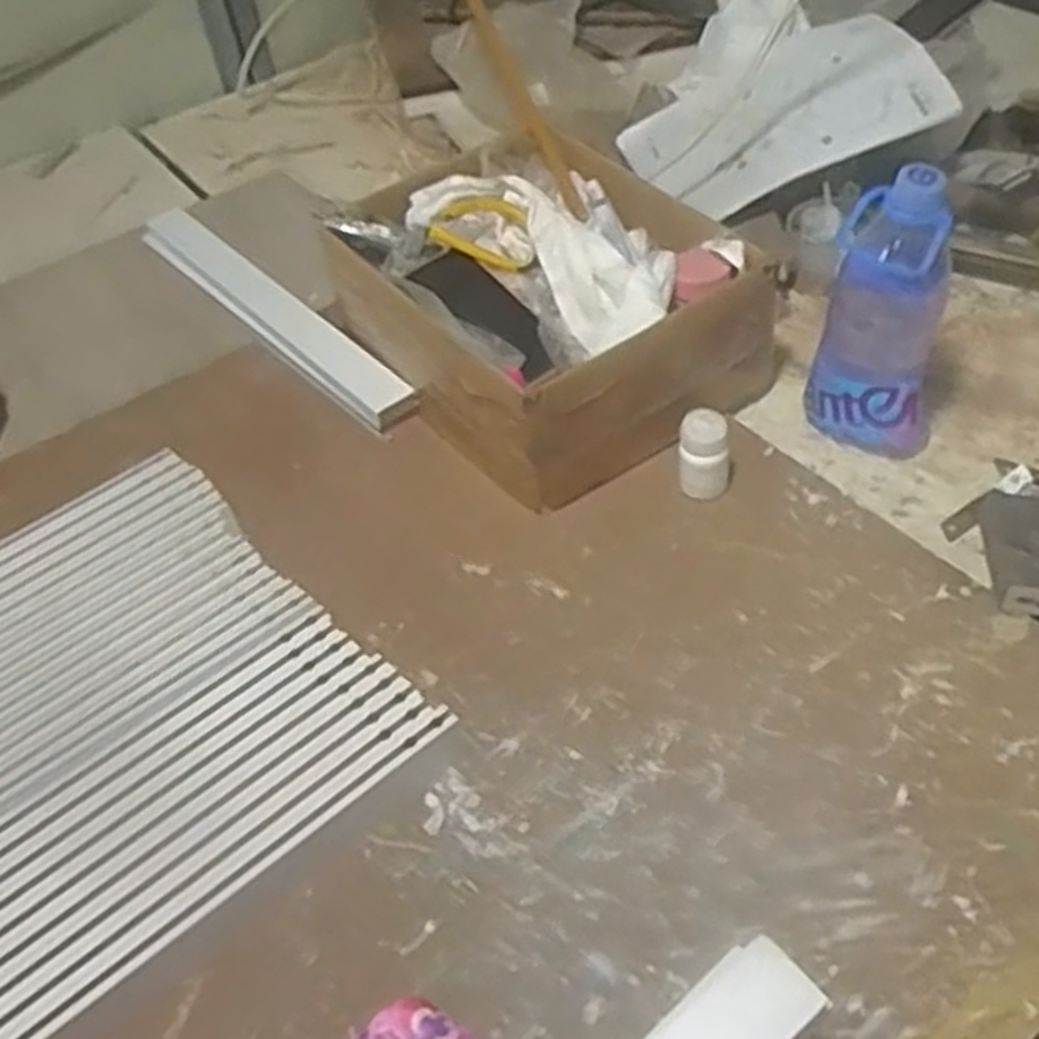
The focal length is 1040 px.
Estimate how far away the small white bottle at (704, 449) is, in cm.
78.2
